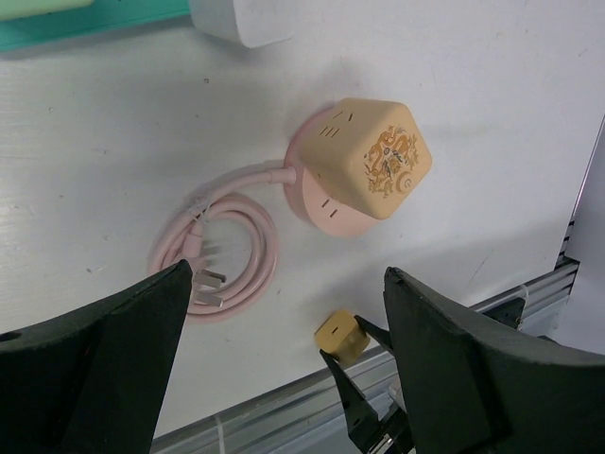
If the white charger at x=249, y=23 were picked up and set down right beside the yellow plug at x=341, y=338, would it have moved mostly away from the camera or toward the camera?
away from the camera
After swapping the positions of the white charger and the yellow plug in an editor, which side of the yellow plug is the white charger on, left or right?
right
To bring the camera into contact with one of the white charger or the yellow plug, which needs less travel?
the white charger
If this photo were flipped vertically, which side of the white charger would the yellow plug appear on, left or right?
right
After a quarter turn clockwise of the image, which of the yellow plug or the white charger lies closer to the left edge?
the yellow plug
